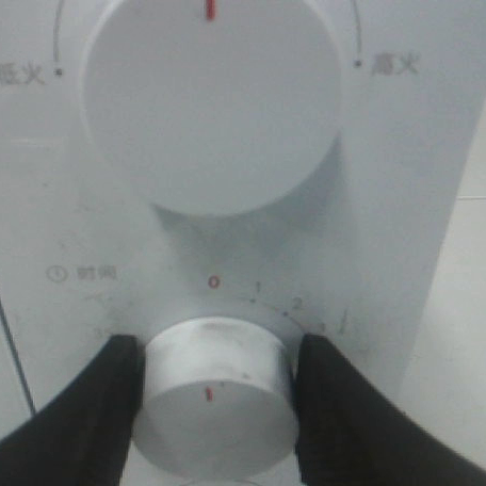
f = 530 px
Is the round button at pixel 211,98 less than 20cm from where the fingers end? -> Yep
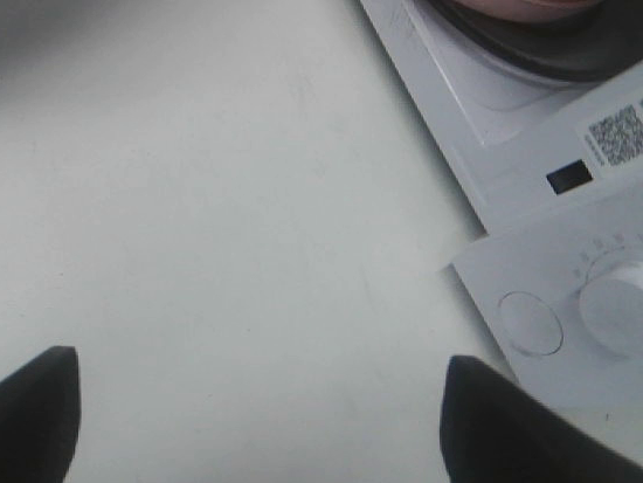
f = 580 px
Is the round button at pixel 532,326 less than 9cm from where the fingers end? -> Nope
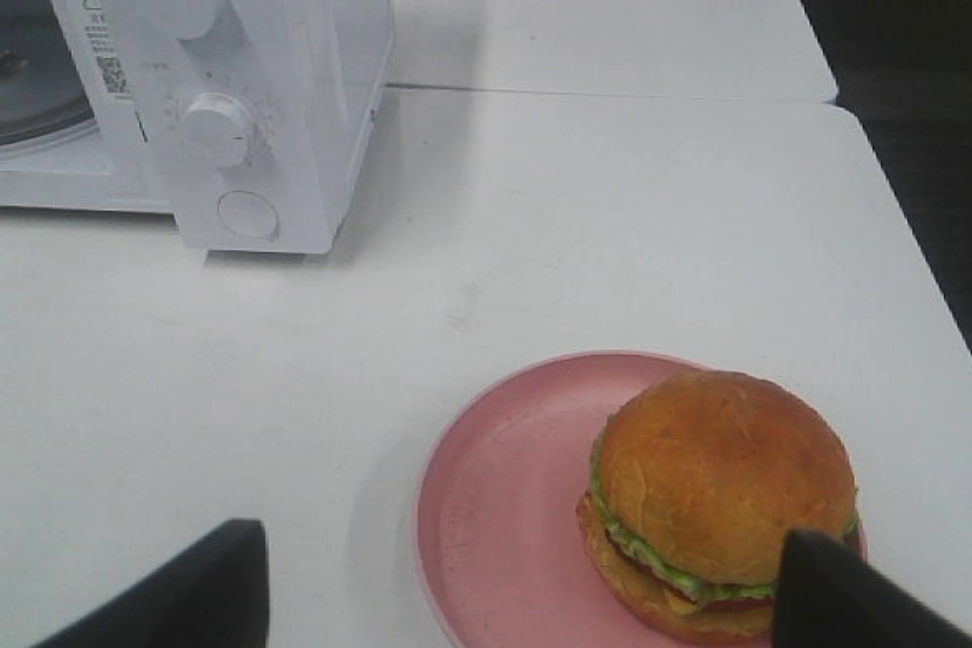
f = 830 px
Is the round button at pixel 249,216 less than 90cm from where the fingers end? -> Yep
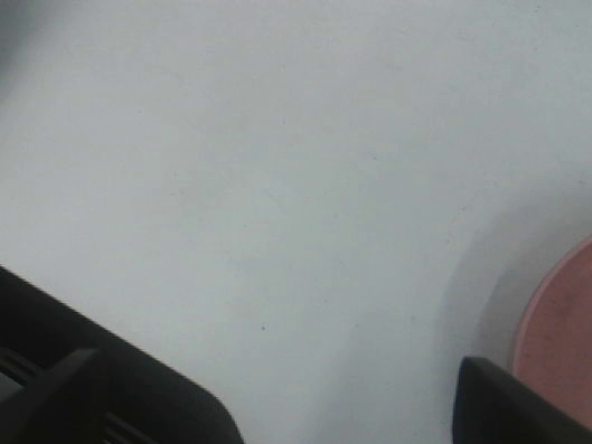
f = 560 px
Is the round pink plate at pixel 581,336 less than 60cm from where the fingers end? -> Yep
